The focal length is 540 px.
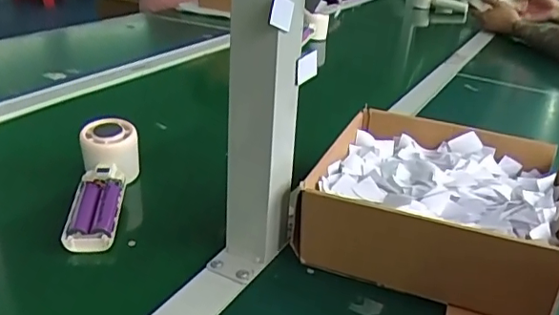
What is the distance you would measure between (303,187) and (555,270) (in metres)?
0.19

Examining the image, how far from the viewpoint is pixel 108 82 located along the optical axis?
904mm

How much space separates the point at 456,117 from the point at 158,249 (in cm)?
73.9

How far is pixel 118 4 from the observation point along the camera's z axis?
245.6 centimetres

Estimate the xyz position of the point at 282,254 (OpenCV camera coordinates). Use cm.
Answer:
(0.3, 8.3, 45.9)

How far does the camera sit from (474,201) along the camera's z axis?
1.484 ft

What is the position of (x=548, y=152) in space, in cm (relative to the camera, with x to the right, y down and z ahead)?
(26.9, -0.5, 53.8)

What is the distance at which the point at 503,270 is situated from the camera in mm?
388

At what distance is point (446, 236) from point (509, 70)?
3.374 ft

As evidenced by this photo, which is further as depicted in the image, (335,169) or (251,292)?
(335,169)

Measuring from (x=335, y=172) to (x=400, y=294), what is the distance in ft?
0.41

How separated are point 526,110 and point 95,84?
817 millimetres

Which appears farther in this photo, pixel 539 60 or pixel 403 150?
pixel 539 60

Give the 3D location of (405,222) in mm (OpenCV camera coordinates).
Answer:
(93, 48, 397)

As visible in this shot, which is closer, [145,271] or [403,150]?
[145,271]

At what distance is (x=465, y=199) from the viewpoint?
0.45 meters

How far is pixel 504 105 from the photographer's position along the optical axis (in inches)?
40.87

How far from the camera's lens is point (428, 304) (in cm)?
41.7

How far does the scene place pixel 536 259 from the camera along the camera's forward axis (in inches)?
14.68

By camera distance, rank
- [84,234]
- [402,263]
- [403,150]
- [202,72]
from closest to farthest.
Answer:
1. [402,263]
2. [84,234]
3. [403,150]
4. [202,72]

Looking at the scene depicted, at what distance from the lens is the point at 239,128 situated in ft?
1.38

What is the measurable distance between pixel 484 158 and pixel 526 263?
7.29 inches

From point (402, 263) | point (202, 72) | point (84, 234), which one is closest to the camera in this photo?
point (402, 263)
